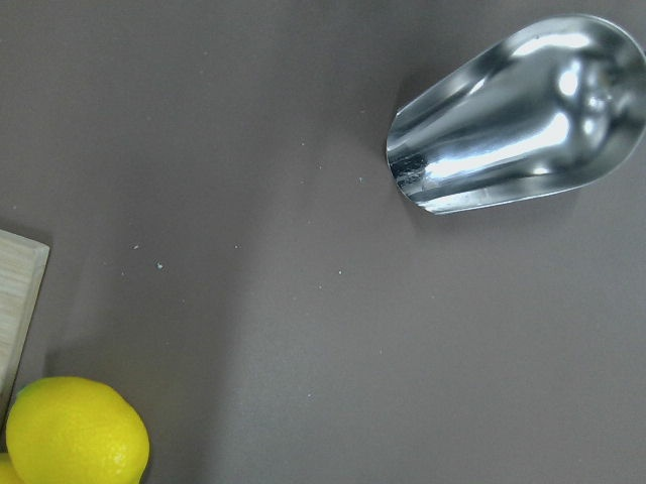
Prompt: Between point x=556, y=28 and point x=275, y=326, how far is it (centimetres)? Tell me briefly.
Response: The straight-line distance between point x=275, y=326 and point x=556, y=28 is 24.9 centimetres.

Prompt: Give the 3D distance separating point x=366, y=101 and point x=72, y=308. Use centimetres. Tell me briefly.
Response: In the real scene, point x=366, y=101 and point x=72, y=308 are separated by 23.6 centimetres, point to point.

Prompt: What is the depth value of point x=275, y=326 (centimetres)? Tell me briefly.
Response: Point x=275, y=326 is at a depth of 31.2 centimetres.

